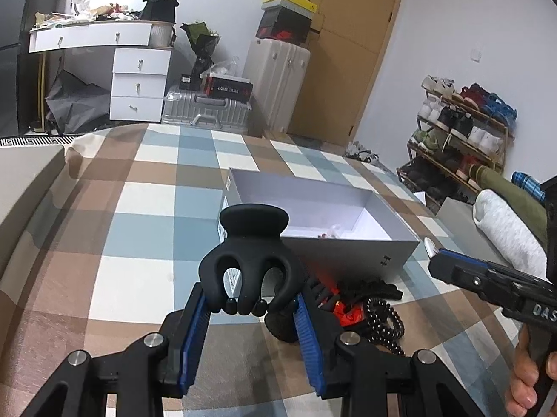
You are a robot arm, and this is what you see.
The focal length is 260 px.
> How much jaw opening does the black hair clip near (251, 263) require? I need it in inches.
1.7
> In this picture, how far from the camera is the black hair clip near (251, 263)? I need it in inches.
4.5
